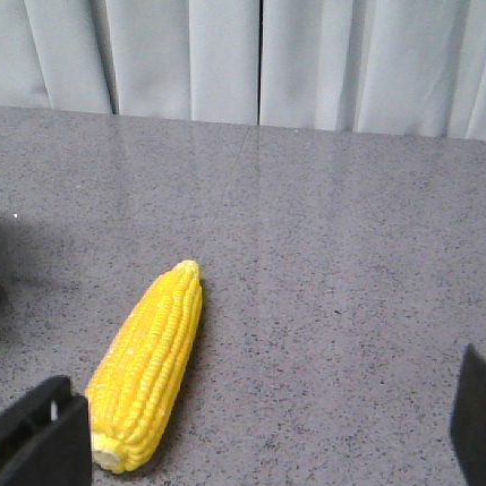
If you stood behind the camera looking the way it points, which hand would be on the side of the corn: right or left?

Left.

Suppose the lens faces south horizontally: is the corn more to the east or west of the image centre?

East.

